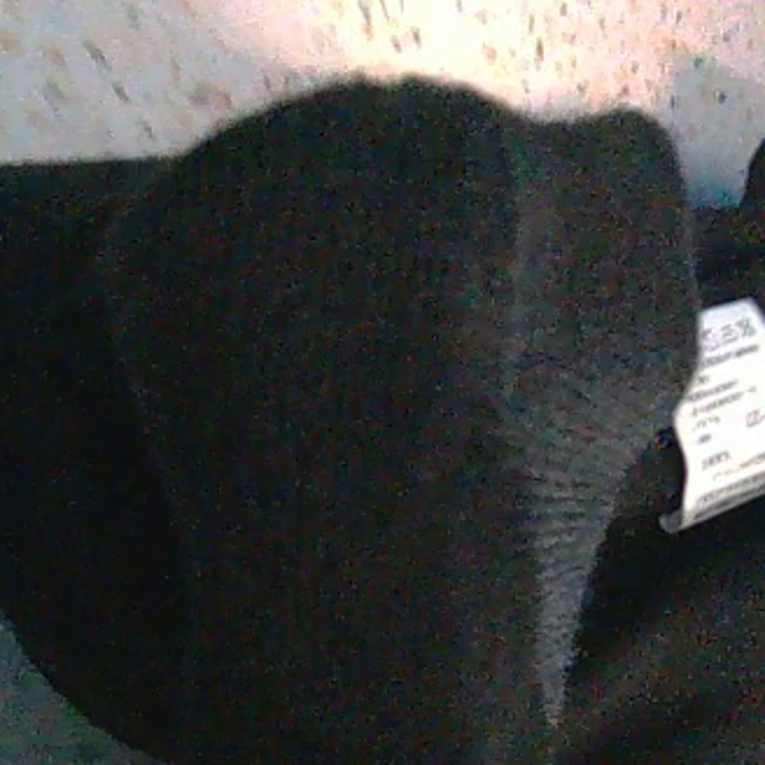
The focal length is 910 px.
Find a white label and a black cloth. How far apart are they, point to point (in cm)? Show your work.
White label: pixel (735, 413), depth ≈ 12.4 cm
Black cloth: pixel (362, 507), depth ≈ 5.0 cm
Gap in the image plane ≈ 5.4 cm
Depth gap = 12.4 − 5.0 = 7.4 cm
Total distance = √(gap in the image plane² + depth gap²) = √(5.4² + 7.4²) = 9.2 cm
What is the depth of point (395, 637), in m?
0.050
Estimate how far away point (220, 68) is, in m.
0.113
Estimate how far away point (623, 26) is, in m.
0.170
